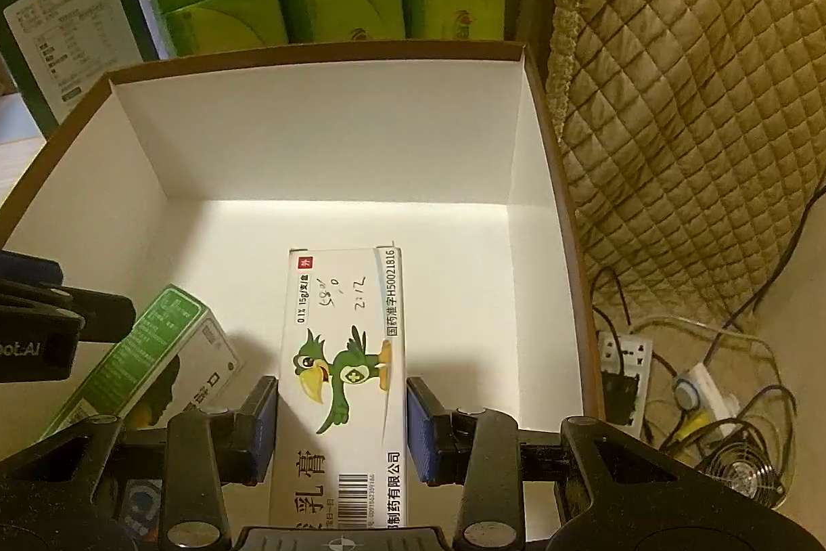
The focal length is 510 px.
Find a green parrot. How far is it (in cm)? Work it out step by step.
Pixel: (351, 368)
Edges: (302, 386), (390, 354)
Size in pixels = sqrt((390 - 302)^2 + (386 - 354)^2) = 94 px
True size ≈ 2.6 cm
Distance from the camera = focal length * true size / size in pixels = 510 * 2.6 / 94 = 14.1 cm
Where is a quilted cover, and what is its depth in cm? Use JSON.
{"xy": [708, 41], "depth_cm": 33.9}
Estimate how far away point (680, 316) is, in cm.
58.5
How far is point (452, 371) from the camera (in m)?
0.255
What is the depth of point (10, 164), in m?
0.446
